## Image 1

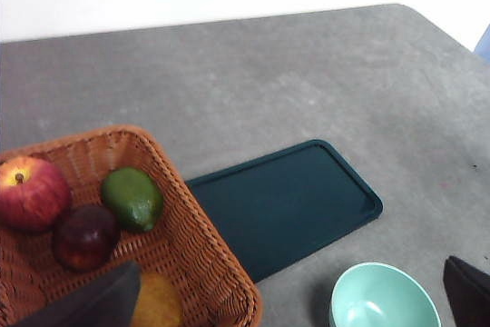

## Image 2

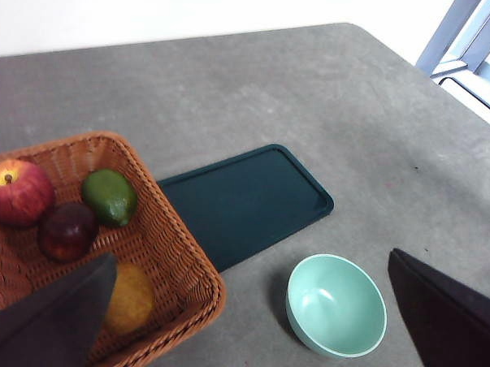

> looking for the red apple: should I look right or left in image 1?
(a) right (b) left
b
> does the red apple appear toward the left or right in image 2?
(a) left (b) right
a
